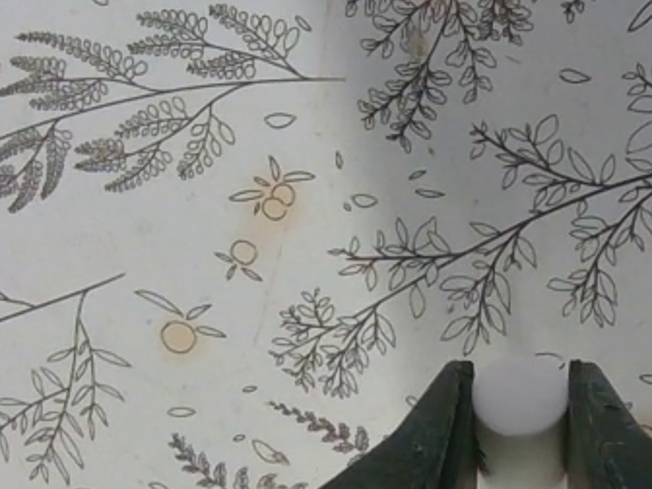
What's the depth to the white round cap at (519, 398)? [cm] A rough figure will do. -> 12
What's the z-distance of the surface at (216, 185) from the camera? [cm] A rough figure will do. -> 19
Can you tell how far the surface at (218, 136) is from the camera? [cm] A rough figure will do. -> 19
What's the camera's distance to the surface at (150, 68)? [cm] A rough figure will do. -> 19
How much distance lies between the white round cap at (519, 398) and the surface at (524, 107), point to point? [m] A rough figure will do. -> 0.06
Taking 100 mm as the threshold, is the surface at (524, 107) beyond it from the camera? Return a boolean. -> True
